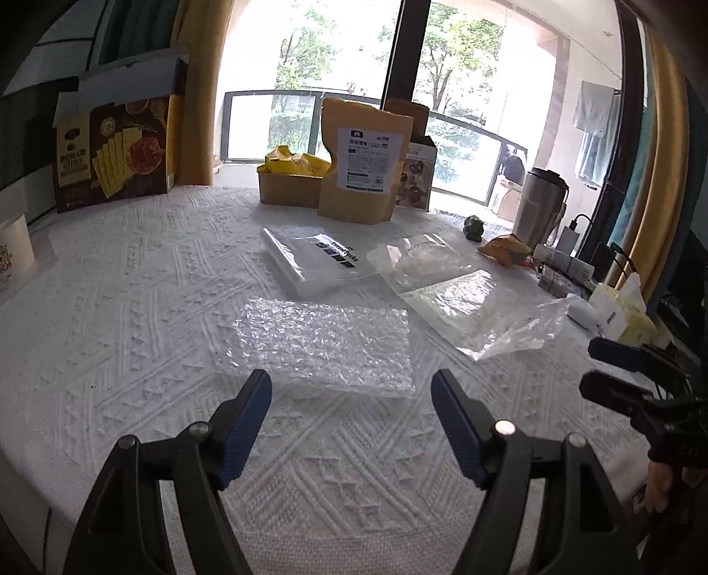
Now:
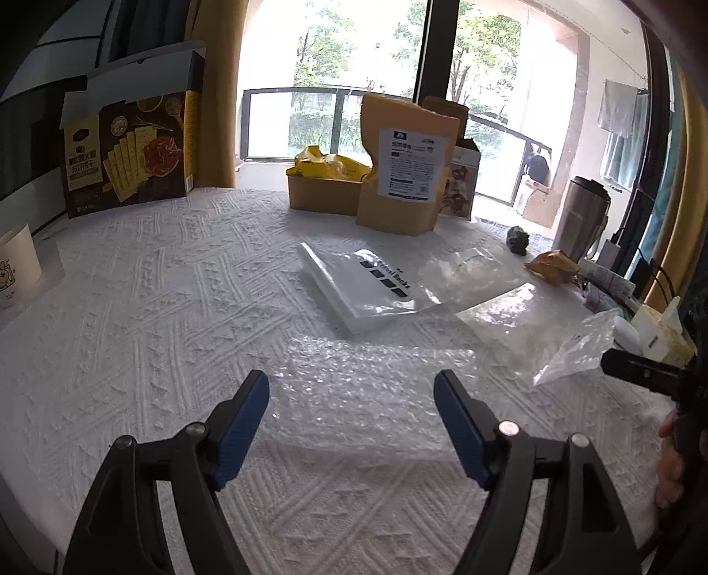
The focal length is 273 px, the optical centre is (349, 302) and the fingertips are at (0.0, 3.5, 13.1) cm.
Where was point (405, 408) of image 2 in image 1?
[337, 351]
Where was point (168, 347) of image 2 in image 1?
[148, 309]
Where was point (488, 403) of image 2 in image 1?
[419, 355]
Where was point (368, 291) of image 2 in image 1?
[318, 264]
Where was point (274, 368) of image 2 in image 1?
[231, 322]
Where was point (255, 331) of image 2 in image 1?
[220, 296]
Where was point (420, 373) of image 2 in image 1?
[353, 325]
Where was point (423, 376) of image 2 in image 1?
[356, 327]
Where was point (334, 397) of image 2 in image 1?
[277, 340]
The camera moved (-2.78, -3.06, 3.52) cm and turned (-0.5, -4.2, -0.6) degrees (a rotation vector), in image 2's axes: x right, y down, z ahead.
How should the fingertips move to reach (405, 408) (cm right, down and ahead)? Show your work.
Same point in image 1: (337, 351)
Lens distortion: too large to triangulate
Estimated depth ≈ 15.8 cm
Right of the camera ≈ 3.4 cm
Down from the camera ≈ 6.6 cm
Offset = (right, down, depth) − fingertips = (3.4, 6.6, 15.8) − (0.0, 3.5, 13.1) = (3.4, 3.1, 2.7) cm
Is that point where the fingertips would close? no
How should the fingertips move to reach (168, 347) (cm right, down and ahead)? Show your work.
Same point in image 1: (148, 309)
Lens distortion: too large to triangulate
Estimated depth ≈ 16.9 cm
Right of the camera ≈ -13.5 cm
Down from the camera ≈ 3.4 cm
Offset = (right, down, depth) − fingertips = (-13.5, 3.4, 16.9) − (0.0, 3.5, 13.1) = (-13.5, -0.1, 3.8) cm
Is that point where the fingertips would close? no
